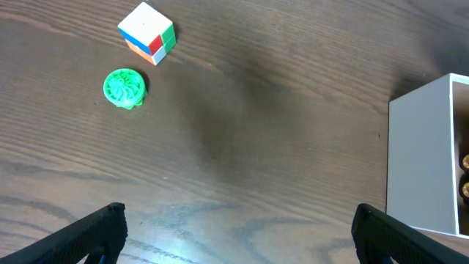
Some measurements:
**Lining up with the colourful cube — what's the left/right and up/down move for the gripper? [inches] Number only. Count right and up as positive.**
(-4.6, 2.3)

**How far is the green round toy from my fingertips? [inches] Number only.**
10.8

**How far is the colourful cube in front of your fingers, counting only the gripper's forward direction? [inches] Number only.**
10.4

